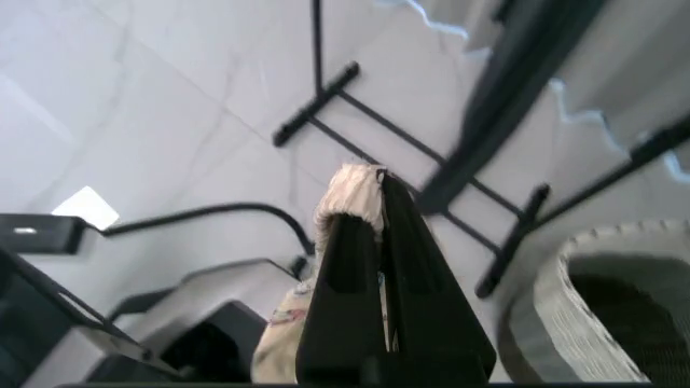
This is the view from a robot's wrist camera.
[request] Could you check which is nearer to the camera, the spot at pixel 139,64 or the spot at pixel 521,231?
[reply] The spot at pixel 521,231.
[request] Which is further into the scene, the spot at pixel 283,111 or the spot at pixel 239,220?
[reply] The spot at pixel 283,111.
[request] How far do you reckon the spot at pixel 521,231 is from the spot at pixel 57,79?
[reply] 1.48 metres.
